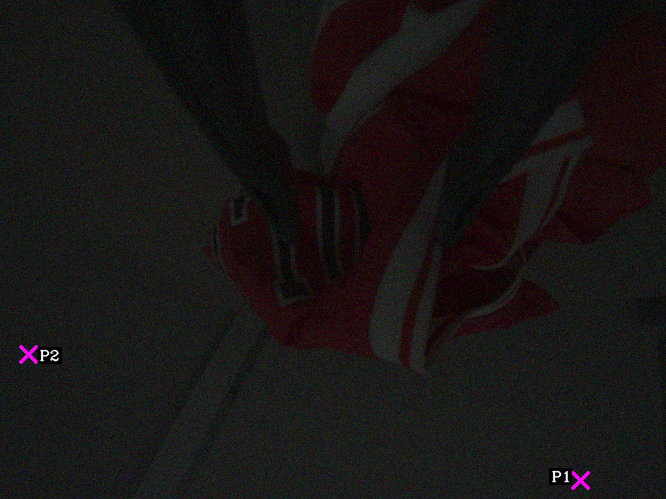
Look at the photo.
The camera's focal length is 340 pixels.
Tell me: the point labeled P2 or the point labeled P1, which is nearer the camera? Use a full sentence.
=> Between the point labeled P2 and the point labeled P1, the one more in the foreground is the point labeled P1.
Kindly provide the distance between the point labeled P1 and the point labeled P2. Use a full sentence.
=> The 3D distance between the point labeled P1 and the point labeled P2 comes to 101.7 centimeters.
